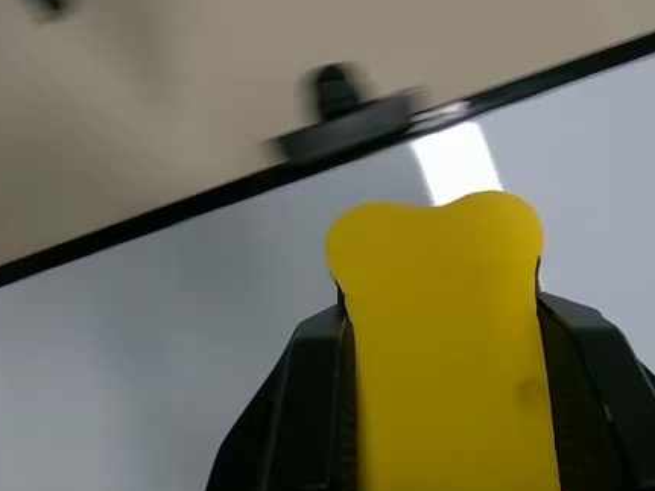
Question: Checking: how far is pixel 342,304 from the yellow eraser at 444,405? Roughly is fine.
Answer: 2 cm.

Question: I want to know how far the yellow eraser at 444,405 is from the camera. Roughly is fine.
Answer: 8 cm.

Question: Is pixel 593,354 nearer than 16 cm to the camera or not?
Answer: Yes.

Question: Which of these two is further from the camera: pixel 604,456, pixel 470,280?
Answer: Pixel 470,280.

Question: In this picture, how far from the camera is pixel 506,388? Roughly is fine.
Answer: 8 cm.

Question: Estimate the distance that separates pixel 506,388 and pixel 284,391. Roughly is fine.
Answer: 3 cm.

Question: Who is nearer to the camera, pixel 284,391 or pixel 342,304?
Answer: Pixel 284,391.

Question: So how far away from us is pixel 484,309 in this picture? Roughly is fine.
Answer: 9 cm.

